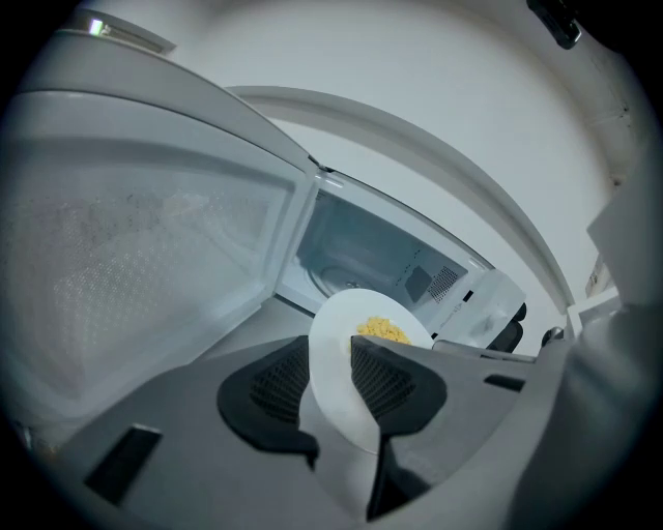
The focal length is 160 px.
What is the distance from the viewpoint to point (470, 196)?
2.287 feet

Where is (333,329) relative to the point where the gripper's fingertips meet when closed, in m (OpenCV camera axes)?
(-0.006, -0.002, 0.006)

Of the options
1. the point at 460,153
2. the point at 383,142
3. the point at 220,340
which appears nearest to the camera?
the point at 220,340

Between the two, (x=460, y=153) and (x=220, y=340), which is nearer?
(x=220, y=340)

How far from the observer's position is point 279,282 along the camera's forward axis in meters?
0.276

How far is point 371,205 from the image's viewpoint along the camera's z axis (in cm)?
21.1

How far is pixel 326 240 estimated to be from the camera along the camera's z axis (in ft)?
1.672

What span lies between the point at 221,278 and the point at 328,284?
233 mm

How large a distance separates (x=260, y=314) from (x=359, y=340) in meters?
0.210

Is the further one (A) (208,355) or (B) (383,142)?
(B) (383,142)

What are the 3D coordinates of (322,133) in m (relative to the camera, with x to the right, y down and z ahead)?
(-0.049, -0.782, 0.777)

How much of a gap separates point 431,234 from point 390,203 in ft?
0.254

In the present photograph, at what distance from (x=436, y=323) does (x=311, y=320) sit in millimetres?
238

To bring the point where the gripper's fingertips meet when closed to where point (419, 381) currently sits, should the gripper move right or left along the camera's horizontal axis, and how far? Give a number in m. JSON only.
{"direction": "right", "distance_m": 0.025}

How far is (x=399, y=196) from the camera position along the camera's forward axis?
0.197 m

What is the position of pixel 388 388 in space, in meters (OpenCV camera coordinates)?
(0.028, 0.061, 0.061)

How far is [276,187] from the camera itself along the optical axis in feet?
0.493

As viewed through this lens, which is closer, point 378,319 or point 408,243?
point 378,319

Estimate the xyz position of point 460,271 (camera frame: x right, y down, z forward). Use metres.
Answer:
(0.228, 0.015, 0.230)

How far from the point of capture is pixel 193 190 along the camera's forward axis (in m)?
0.077

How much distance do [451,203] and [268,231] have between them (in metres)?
1.001

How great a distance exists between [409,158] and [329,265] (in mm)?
794

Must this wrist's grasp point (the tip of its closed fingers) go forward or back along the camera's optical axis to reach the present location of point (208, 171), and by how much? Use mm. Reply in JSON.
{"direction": "back", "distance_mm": 32}

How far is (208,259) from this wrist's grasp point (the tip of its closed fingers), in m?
0.132

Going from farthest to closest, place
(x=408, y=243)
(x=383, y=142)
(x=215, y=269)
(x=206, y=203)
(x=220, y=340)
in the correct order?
(x=383, y=142), (x=408, y=243), (x=220, y=340), (x=215, y=269), (x=206, y=203)

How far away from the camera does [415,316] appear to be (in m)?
0.303

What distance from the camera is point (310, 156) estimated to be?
16.1 cm
